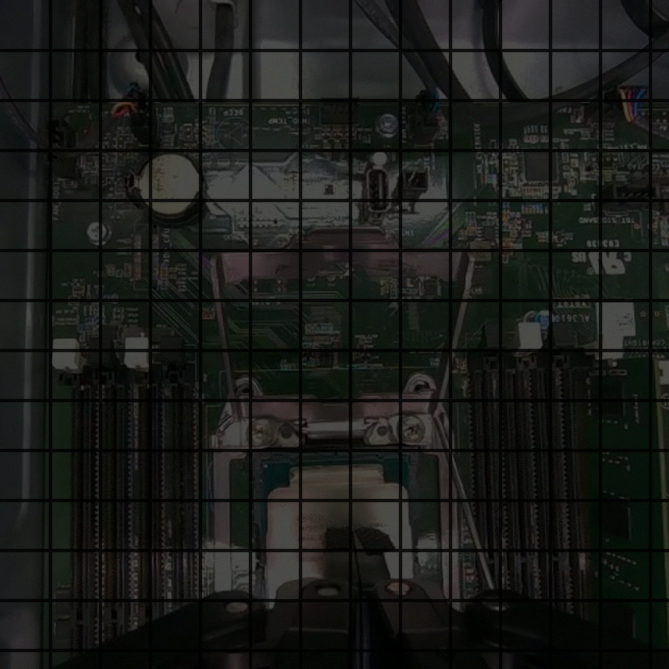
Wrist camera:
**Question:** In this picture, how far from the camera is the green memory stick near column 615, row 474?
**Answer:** The green memory stick near column 615, row 474 sits about 0.159 meters away.

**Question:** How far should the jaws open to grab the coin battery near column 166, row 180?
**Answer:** My estimate is 0.024 meters.

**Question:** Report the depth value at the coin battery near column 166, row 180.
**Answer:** Close to 0.174 meters.

